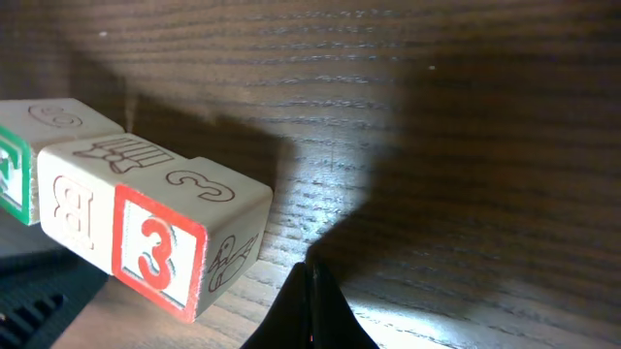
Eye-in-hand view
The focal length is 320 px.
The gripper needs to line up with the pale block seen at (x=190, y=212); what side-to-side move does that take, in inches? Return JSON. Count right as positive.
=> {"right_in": -1.1}
